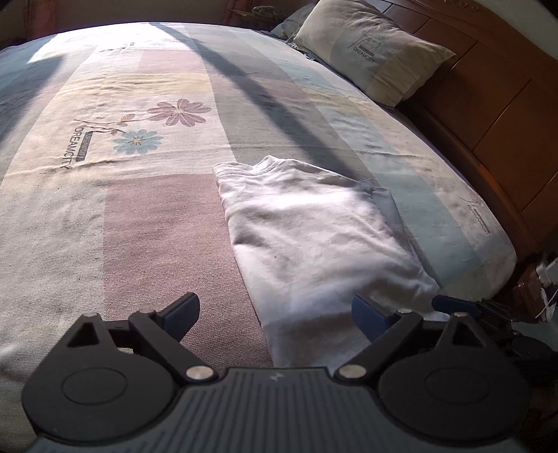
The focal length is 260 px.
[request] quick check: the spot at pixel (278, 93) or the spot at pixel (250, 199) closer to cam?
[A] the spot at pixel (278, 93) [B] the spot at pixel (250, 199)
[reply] [B] the spot at pixel (250, 199)
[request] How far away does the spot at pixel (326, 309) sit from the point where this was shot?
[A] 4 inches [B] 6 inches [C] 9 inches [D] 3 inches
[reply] [C] 9 inches
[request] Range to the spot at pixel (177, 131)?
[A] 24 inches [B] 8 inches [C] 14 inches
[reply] [C] 14 inches
